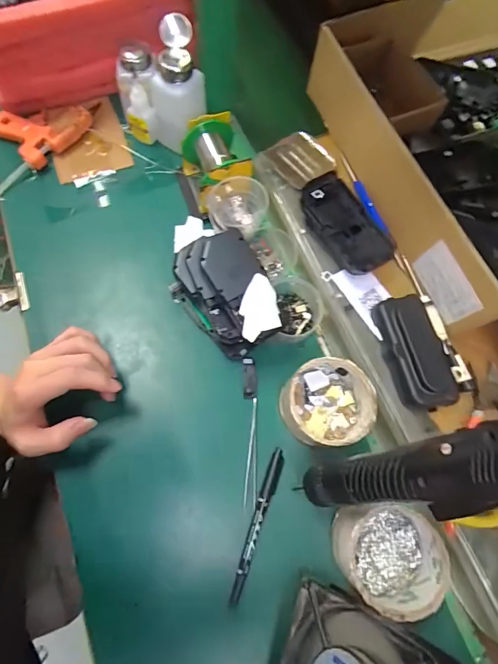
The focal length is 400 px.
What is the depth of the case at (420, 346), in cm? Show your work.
Edges: (391, 297), (436, 409)
True size across the view ≈ 11.5 cm
Size in the image = √((436 − 391)² + (409 − 297)²) = 121 px
Depth = focal length × true size / size in the image = 400 × 11.5 / 121 = 38.0 cm
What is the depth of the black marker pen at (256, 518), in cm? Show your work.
Edges: (281, 449), (229, 605)
True size across the view ≈ 16.0 cm
Size in the image = √((281 − 229)² + (605 − 449)²) = 164 px
Depth = focal length × true size / size in the image = 400 × 16.0 / 164 = 39.0 cm
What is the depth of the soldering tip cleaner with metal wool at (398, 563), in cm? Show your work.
Edges: (333, 556), (449, 556)
True size across the view ≈ 10.2 cm
Size in the image = 449 − 333 = 116 px
Depth = focal length × true size / size in the image = 400 × 10.2 / 116 = 35.2 cm
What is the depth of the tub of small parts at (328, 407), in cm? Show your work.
Edges: (279, 402), (377, 402)
True size across the view ≈ 9.9 cm
Size in the image = 377 − 279 = 98 px
Depth = focal length × true size / size in the image = 400 × 9.9 / 98 = 40.4 cm
